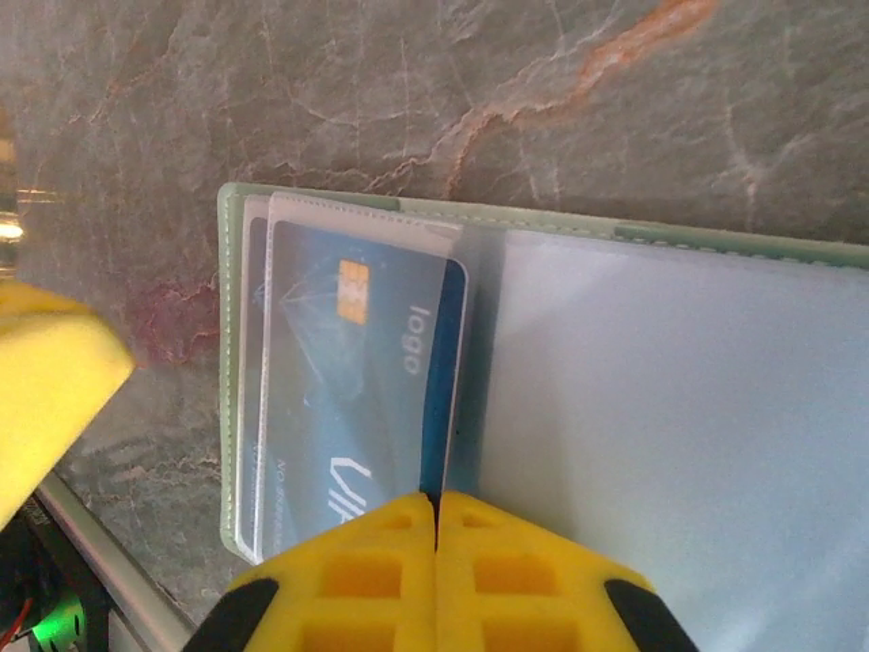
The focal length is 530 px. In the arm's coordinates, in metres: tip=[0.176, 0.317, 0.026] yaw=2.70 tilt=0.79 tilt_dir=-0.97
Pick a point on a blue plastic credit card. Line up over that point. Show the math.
Blue plastic credit card: pixel (360, 394)
Going straight down, the gripper lands at: (471, 506)
Error right in the picture ≈ -0.023 m
Error up in the picture ≈ 0.019 m
Picture right, in the arm's axes = (cos(yaw), sin(yaw)) = (cos(2.70), sin(2.70)) = (-0.904, 0.427)
Picture up, in the arm's axes = (-sin(yaw), cos(yaw)) = (-0.427, -0.904)
Move = error right × picture right + error up × picture up = -0.023 × (-0.904, 0.427) + 0.019 × (-0.427, -0.904) = (0.013, -0.027) m
New position = tip + move = (0.176, 0.317) + (0.013, -0.027) = (0.189, 0.290) m
Distance to move = √(0.013² + (-0.027)²) = 0.030 m
Already lined up (within 0.02 m)? 0.030 ≥ 0.02, so no
